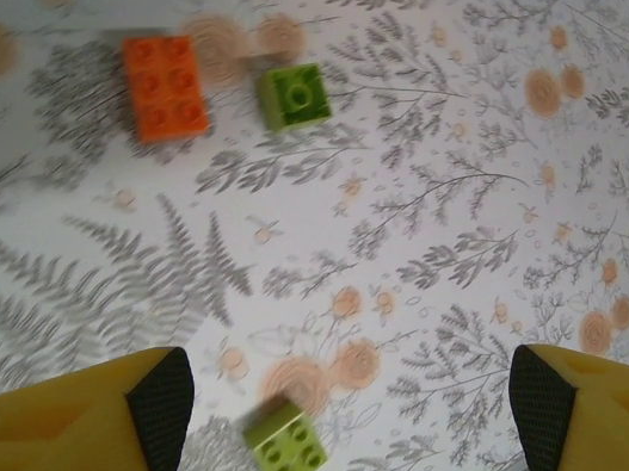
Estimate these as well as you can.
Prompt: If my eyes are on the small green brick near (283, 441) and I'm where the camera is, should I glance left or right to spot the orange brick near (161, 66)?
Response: left

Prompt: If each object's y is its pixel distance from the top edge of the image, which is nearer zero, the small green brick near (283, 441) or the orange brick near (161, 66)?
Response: the orange brick

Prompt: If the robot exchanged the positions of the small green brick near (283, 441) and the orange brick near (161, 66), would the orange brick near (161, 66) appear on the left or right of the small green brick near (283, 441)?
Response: right

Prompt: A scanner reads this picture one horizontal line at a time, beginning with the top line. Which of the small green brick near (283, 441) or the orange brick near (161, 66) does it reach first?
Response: the orange brick

